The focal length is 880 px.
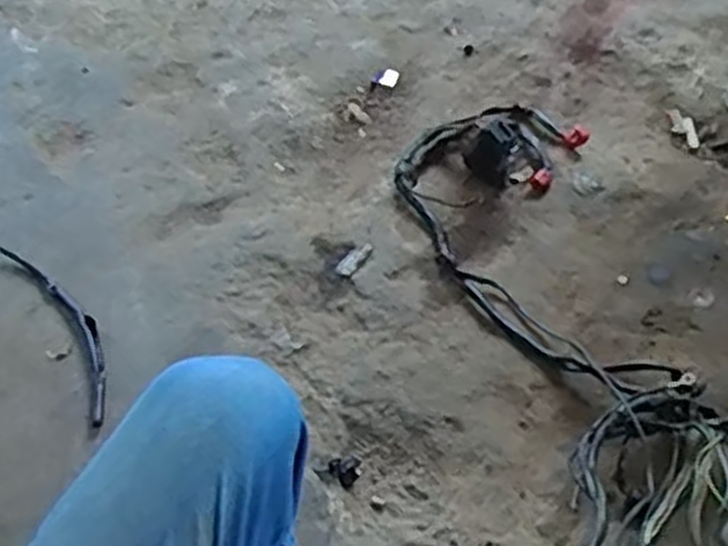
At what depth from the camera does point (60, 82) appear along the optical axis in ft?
3.981

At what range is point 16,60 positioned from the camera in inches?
48.38

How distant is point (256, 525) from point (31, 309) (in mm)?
591

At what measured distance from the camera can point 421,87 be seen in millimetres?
1230

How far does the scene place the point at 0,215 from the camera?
42.46 inches

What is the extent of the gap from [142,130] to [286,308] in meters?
0.354

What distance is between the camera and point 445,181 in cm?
111.9

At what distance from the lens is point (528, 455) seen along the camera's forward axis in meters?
0.897

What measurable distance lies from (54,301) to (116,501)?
1.853 feet

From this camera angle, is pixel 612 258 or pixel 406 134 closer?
pixel 612 258

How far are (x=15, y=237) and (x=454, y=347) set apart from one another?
54.3cm

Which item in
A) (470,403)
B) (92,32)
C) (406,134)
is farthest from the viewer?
(92,32)

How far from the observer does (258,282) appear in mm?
1021

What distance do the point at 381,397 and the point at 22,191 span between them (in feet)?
1.731

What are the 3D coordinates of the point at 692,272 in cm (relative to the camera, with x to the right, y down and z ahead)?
(38.6, -0.1, 103.6)

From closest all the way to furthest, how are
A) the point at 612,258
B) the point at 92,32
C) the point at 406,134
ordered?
1. the point at 612,258
2. the point at 406,134
3. the point at 92,32

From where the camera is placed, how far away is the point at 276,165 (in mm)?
1153

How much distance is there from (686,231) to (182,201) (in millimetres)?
621

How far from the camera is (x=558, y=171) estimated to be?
1112mm

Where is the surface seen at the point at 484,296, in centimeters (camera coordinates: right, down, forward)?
(13.7, 2.7, 100.5)

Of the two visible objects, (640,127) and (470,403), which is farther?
(640,127)

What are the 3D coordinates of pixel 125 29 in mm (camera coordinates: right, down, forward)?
(-353, -360, 1298)

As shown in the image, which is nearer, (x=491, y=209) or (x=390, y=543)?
(x=390, y=543)
